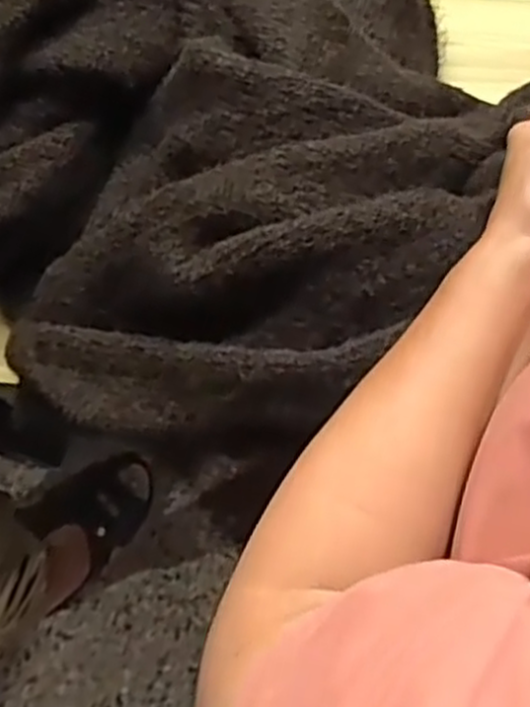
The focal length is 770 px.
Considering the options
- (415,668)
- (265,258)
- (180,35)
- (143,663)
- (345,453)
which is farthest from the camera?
(143,663)

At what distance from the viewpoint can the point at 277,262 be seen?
0.448 m

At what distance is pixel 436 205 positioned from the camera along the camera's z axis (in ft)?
1.474

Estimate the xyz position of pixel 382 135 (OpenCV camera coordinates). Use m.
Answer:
(0.073, -0.135, 0.462)

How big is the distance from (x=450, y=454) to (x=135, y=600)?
100.8 cm

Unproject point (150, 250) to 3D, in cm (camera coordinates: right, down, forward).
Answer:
(-6.7, -6.5, 48.2)

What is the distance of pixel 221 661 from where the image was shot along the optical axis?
0.302 m

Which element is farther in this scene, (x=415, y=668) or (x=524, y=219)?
(x=524, y=219)

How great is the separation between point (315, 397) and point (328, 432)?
0.129m

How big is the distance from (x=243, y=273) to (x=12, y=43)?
215 mm

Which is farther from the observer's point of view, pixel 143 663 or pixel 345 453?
pixel 143 663

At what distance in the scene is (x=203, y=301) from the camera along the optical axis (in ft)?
1.547

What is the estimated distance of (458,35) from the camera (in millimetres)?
645

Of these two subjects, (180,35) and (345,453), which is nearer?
(345,453)

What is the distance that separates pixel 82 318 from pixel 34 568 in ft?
1.566

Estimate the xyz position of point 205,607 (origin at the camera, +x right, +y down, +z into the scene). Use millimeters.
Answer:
(-68, 335, 1241)

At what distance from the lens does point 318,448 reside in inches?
13.14

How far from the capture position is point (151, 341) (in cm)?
50.6

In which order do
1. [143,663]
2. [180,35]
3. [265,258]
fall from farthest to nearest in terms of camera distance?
[143,663]
[180,35]
[265,258]

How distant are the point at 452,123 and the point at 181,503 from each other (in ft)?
2.784

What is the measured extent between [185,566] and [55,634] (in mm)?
184

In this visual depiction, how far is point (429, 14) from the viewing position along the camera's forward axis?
0.610 meters

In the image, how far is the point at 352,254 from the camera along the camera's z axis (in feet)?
1.455
